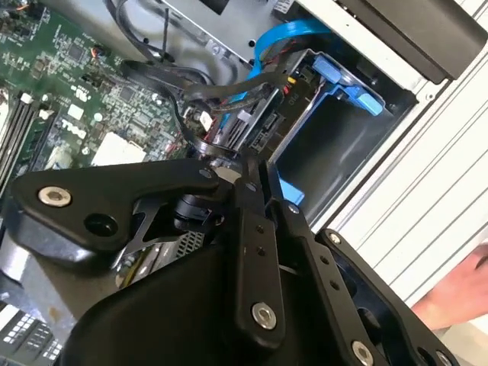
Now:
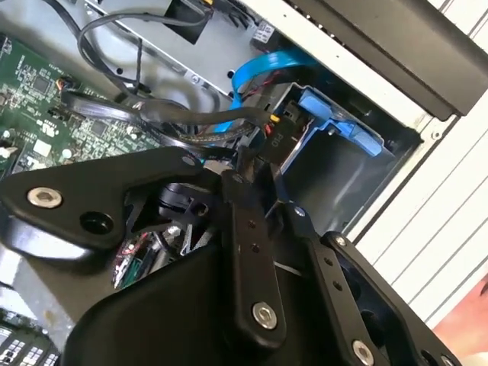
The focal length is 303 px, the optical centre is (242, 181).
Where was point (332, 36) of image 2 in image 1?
[344, 8]
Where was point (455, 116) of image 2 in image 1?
[447, 80]
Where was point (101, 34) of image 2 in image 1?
[130, 6]
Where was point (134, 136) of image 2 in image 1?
[159, 102]
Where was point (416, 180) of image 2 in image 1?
[418, 151]
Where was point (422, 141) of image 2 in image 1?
[418, 102]
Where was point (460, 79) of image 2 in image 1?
[453, 47]
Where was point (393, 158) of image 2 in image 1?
[393, 118]
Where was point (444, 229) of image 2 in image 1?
[443, 198]
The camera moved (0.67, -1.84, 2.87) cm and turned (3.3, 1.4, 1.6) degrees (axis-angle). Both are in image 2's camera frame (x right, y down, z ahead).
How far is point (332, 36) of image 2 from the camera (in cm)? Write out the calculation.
Same point in image 1: (344, 8)
Lens distortion: small
Without the rotation = (344, 8) rotated by (-3.3, -1.4, -1.6) degrees = (328, 29)
Disparity in y = 29 - 36 = -7 px, too small to triangulate
Estimated depth: about 13.1 cm
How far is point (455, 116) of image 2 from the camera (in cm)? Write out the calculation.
Same point in image 1: (447, 80)
Lens distortion: small
Without the rotation = (447, 80) rotated by (-3.3, -1.4, -1.6) degrees = (430, 95)
Disparity in x = 430 - 455 = -25 px
Pixels from centre = 430 - 242 = 188 px
Depth = (focal length * move right - pixels from centre * move ahead) / disparity = (303 * 0.67 - 188 * 2.87) / (-25) = (203.01 - 539.56) / (-25) = -336.55 / (-25) = 13.5 cm
